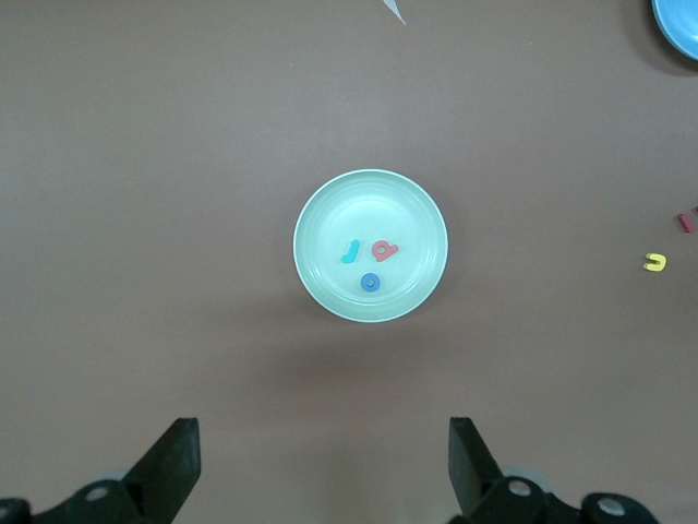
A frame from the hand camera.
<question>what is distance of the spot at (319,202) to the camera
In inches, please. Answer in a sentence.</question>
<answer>In camera coordinates, the spot at (319,202) has a depth of 21.2 in.</answer>
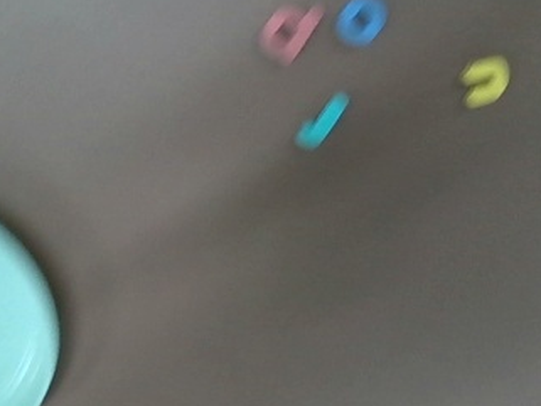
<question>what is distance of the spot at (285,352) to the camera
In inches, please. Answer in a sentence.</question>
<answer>In camera coordinates, the spot at (285,352) has a depth of 17.8 in.</answer>
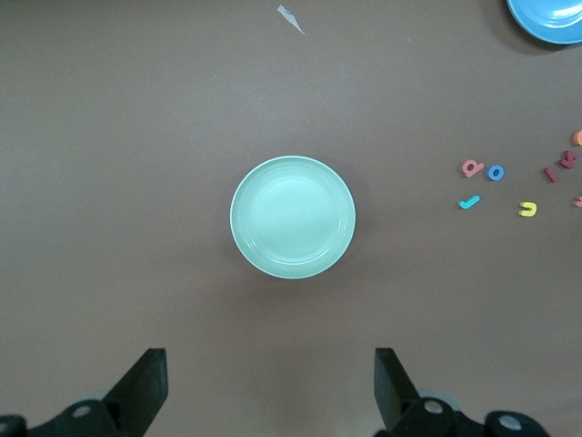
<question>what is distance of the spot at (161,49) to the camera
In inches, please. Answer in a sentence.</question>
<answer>In camera coordinates, the spot at (161,49) has a depth of 21.0 in.</answer>
